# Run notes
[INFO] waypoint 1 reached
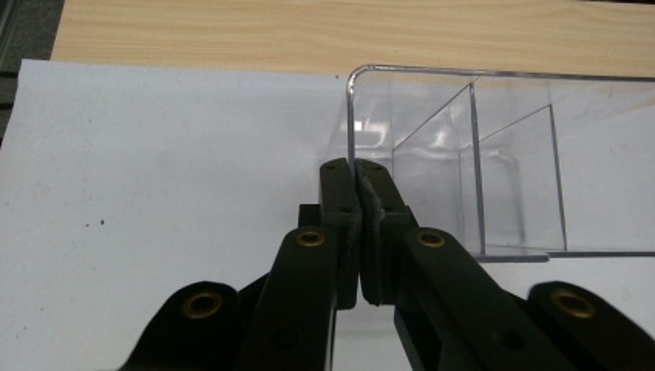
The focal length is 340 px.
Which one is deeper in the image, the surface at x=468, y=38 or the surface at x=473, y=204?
the surface at x=468, y=38

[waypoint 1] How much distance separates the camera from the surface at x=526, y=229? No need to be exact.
approx. 21cm

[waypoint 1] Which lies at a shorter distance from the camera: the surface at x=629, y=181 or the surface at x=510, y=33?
the surface at x=629, y=181

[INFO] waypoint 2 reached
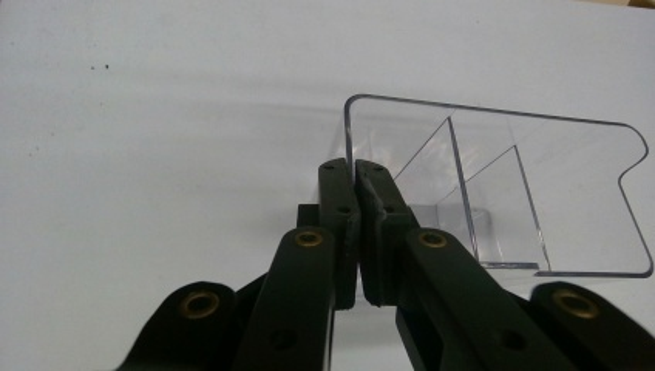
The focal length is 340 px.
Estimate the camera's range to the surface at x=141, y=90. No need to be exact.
approx. 21cm

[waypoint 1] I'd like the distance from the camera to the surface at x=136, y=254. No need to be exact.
approx. 19cm

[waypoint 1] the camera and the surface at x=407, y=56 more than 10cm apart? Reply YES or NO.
YES

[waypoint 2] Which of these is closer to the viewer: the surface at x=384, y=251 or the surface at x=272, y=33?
the surface at x=384, y=251

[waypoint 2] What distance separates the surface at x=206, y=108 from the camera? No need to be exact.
approx. 21cm

